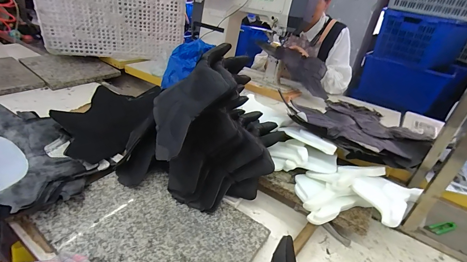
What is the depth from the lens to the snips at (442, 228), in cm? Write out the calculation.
Edge pixels: (428, 230), (455, 223)
Physical span across the view: about 7.1 cm
Span in the image = sqrt((455 - 428)^2 + (230 - 223)^2) = 28 px
Focal length: about 250 px
Distance from the camera = focal length * physical span / span in the image = 250 * 7.1 / 28 = 63.4 cm
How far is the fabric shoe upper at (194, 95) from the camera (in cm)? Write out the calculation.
Edge pixels: (229, 44), (156, 159)
Physical span across the view: about 30.7 cm
Span in the image = sqrt((229 - 156)^2 + (159 - 44)^2) = 136 px
Distance from the camera = focal length * physical span / span in the image = 250 * 30.7 / 136 = 56.4 cm
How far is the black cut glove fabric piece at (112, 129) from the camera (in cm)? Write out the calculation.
Edge pixels: (64, 129), (161, 89)
Physical span across the view: about 31.3 cm
Span in the image = sqrt((161 - 64)^2 + (129 - 89)^2) = 105 px
Distance from the camera = focal length * physical span / span in the image = 250 * 31.3 / 105 = 74.5 cm
